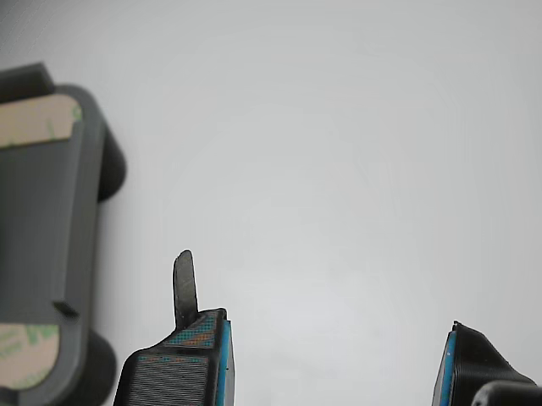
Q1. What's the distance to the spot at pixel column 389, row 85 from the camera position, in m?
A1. 0.322

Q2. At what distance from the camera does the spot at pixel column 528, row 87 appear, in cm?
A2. 31.7

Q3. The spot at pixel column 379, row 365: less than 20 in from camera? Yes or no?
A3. yes

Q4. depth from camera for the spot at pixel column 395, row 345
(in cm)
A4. 25.7

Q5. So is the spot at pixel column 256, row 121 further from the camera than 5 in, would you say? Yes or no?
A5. yes

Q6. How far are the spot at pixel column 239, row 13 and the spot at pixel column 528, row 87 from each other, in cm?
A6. 18.9

